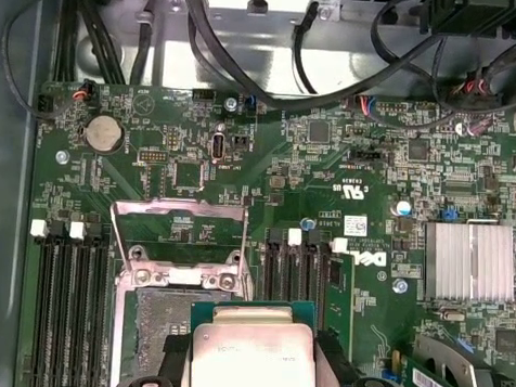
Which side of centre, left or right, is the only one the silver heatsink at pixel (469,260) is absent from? left
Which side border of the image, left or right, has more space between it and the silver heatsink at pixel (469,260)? left
